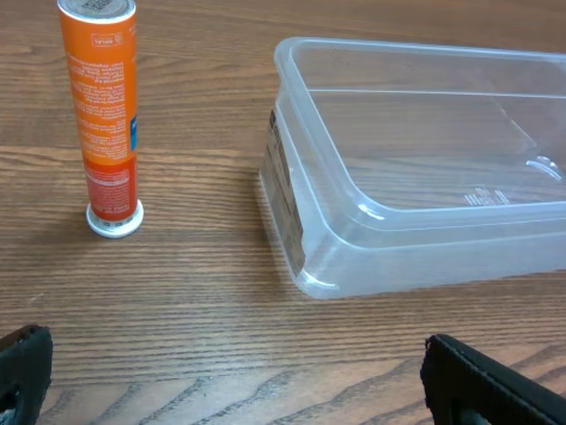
the container seen at x=440, y=181 left or right of hand: right
fingertips to the container seen at x=440, y=181 along approach axis (m): 0.229
